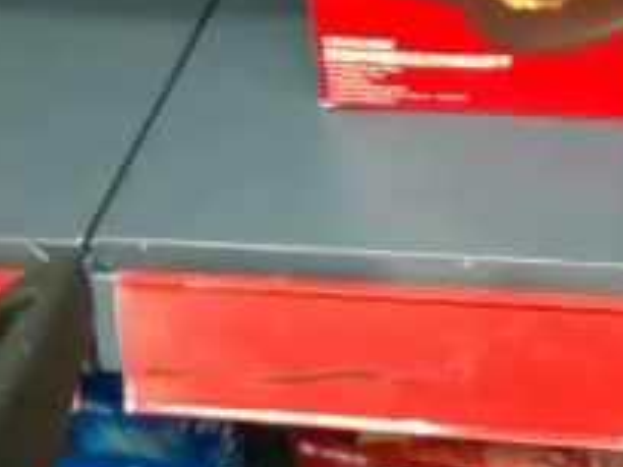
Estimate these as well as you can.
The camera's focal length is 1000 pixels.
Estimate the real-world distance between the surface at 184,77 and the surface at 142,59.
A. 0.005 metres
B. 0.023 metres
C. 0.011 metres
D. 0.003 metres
B. 0.023 metres

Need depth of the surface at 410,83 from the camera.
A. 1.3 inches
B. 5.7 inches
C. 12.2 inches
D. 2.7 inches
C. 12.2 inches

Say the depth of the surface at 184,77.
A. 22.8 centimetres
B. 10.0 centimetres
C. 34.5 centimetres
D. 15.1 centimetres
C. 34.5 centimetres

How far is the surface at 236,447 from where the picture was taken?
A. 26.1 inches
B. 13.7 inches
A. 26.1 inches

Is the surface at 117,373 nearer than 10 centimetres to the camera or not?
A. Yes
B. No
B. No

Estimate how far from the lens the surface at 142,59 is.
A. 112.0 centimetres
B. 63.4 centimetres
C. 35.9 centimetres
C. 35.9 centimetres

